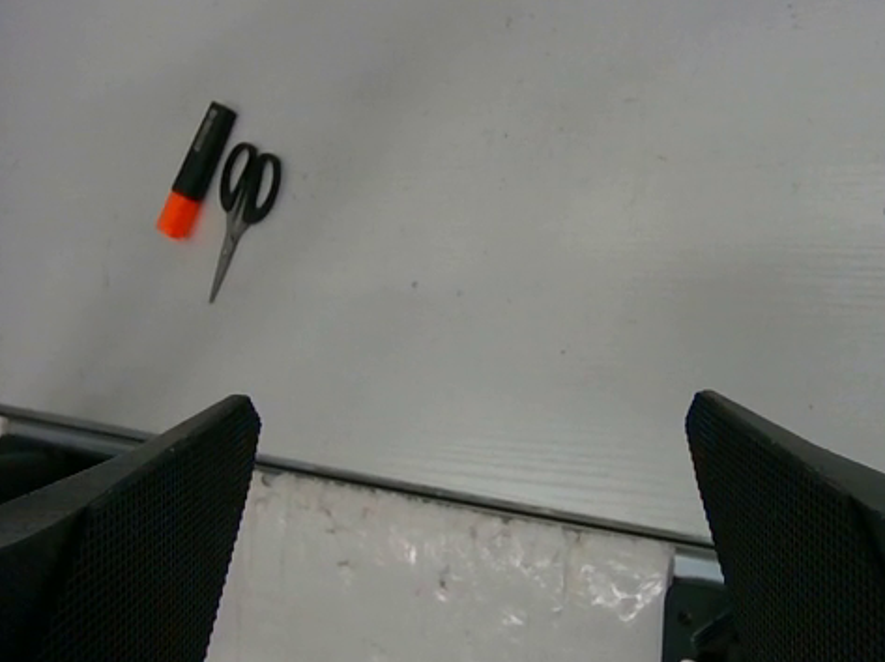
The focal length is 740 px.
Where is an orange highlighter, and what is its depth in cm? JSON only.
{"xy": [178, 214], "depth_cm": 54.2}
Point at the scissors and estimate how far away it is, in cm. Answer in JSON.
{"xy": [236, 189], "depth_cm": 52.1}
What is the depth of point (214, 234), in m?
0.538
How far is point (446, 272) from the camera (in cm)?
42.3
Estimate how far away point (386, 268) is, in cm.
44.7
